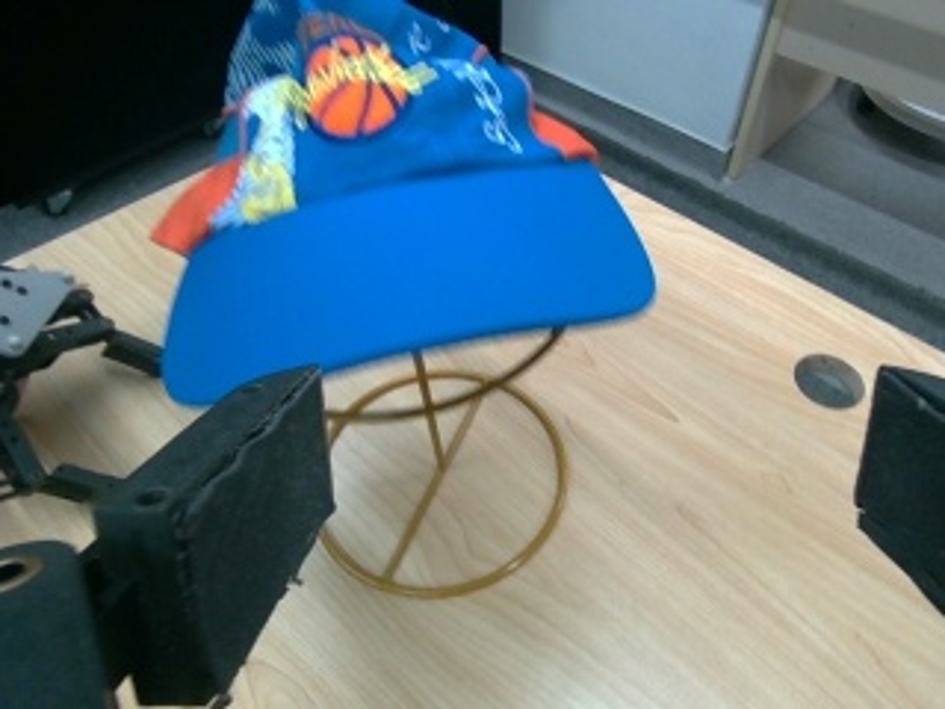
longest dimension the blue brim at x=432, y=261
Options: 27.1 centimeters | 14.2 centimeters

14.2 centimeters

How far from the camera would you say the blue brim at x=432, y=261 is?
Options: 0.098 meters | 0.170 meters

0.170 meters

